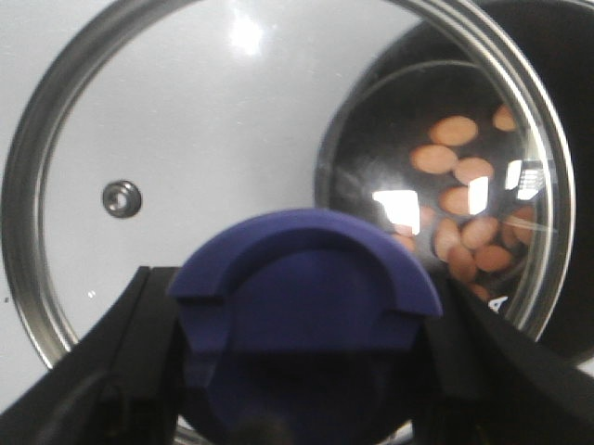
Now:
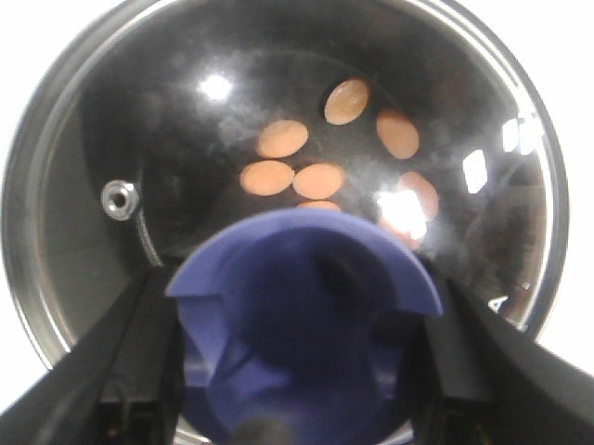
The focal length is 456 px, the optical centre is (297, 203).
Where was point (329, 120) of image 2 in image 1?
[494, 126]
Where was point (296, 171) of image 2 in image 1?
[458, 160]
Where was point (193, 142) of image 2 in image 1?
[390, 118]
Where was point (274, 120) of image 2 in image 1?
[452, 117]
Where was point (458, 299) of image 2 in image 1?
on the gripper
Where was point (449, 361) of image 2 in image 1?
on the gripper
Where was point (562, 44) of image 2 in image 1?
out of view
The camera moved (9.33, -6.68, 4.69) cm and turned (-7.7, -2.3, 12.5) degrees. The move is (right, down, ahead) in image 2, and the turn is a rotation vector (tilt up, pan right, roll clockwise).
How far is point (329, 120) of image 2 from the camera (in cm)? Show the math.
Match in image 1: (494, 126)
Lens distortion: small
Corrected for the turn = (494, 126) rotated by (7.7, 2.3, -12.5) degrees = (495, 14)
Disparity in x = 495 - 329 = 166 px
Pixels from centre = 495 - 297 = 198 px
Depth = (focal length * move right - pixels from centre * move ahead) / disparity = (456 * 9.33 - 198 * 4.69) / 166 = (4254.48 - 928.62) / 166 = 3325.86 / 166 = 20.0 cm
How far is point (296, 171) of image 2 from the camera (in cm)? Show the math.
Match in image 1: (458, 160)
Lens distortion: small
Corrected for the turn = (458, 160) rotated by (7.7, 2.3, -12.5) degrees = (463, 59)
Disparity in x = 463 - 296 = 167 px
Pixels from centre = 463 - 297 = 166 px
Depth = (focal length * move right - pixels from centre * move ahead) / disparity = (456 * 9.33 - 166 * 4.69) / 167 = (4254.48 - 778.54) / 167 = 3475.94 / 167 = 20.8 cm
